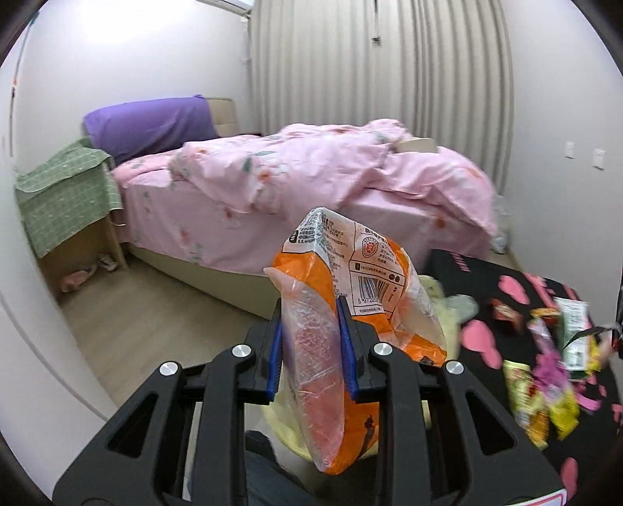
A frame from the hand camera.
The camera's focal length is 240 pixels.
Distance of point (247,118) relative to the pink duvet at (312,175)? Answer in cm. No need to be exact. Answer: Straight line: 239 cm.
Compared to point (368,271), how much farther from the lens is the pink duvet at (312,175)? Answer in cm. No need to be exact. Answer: My estimate is 37 cm.
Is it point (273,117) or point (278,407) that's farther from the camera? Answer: Point (273,117), I'd say.
